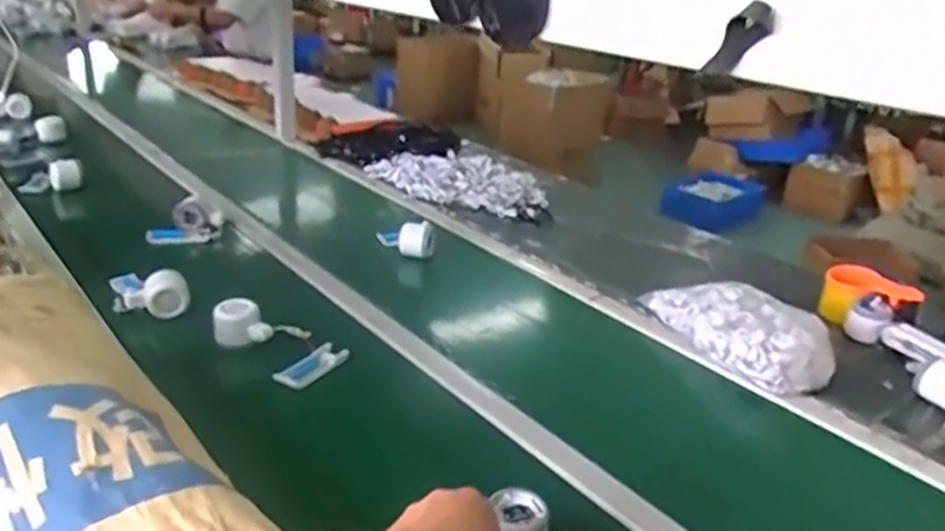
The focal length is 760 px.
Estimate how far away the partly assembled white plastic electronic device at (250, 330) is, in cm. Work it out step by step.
Edge pixels: (214, 306), (336, 367)
Actual size ≈ 18.8 cm
Apparent size = sqrt((336 - 214)^2 + (367 - 306)^2) = 136 px
Depth = focal length * actual size / apparent size = 760 * 18.8 / 136 = 105.1 cm
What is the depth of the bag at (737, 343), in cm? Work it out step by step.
Edge pixels: (645, 293), (827, 385)
Actual size ≈ 29.5 cm
Apparent size = sqrt((827 - 645)^2 + (385 - 293)^2) = 204 px
Depth = focal length * actual size / apparent size = 760 * 29.5 / 204 = 109.9 cm
